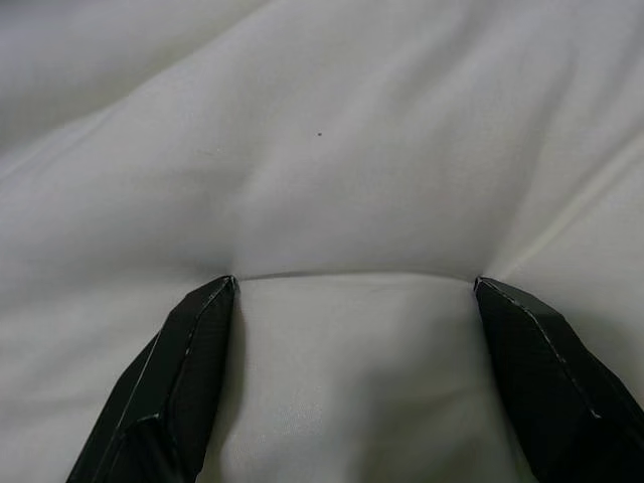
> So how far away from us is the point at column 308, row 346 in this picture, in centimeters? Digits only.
9.3
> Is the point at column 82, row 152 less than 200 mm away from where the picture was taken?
Yes
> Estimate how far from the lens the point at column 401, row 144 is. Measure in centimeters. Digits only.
9.4
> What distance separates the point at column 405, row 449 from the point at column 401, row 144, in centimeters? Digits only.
6.7
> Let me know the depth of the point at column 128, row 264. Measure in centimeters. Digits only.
9.9
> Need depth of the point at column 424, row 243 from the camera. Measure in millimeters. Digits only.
100
